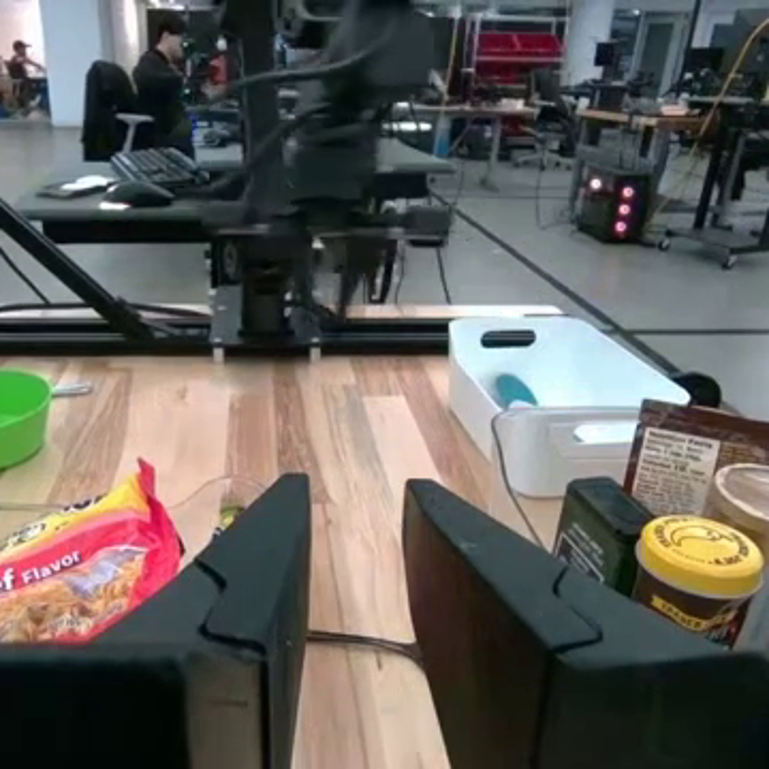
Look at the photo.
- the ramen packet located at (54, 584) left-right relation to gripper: left
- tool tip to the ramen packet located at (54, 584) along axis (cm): 12.9
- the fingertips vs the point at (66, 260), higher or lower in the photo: lower
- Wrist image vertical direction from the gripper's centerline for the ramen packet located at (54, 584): down
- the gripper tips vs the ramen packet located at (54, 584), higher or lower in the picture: higher
